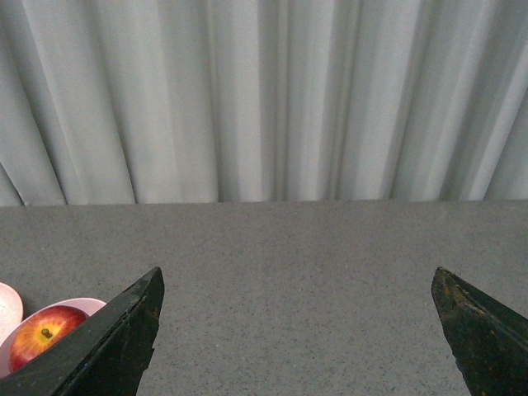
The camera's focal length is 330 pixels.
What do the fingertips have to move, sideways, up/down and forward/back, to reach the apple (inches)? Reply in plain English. Roughly 9.4 inches to the left, 8.6 inches down and 6.1 inches forward.
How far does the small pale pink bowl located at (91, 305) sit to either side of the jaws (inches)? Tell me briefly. Around 8.9 inches to the left.
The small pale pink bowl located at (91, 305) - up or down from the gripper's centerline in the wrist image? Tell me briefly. The answer is down.
